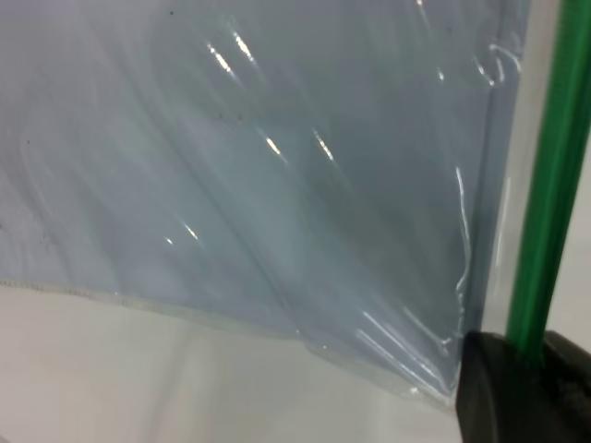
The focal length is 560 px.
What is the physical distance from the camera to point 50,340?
21.7cm

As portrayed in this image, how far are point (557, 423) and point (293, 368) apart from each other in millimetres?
155

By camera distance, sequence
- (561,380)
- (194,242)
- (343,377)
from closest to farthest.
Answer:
(561,380), (194,242), (343,377)

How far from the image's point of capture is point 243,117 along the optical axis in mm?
206

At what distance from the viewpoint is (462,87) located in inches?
8.56

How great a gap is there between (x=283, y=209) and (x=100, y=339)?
0.287ft

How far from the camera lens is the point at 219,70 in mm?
200

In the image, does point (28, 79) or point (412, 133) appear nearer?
point (28, 79)

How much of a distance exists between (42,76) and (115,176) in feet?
0.133

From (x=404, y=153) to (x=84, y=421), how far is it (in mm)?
167

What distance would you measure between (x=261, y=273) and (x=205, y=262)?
0.023 metres

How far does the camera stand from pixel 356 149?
0.217 m

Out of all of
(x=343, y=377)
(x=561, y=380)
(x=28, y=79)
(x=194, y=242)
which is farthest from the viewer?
(x=343, y=377)

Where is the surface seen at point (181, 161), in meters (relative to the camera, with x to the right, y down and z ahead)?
(-0.040, -0.024, 0.207)

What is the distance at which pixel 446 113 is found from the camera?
219 mm

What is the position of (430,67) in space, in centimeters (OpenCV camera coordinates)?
(5.3, -6.0, 21.3)

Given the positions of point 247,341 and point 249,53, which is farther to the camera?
point 247,341

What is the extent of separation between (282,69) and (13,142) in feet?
0.318

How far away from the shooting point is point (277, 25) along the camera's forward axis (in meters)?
0.199

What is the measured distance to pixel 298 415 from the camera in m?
0.244

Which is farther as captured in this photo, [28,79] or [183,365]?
[183,365]

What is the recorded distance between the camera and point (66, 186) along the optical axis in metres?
0.202

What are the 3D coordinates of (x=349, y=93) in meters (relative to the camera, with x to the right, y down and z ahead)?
(0.022, -0.050, 0.210)
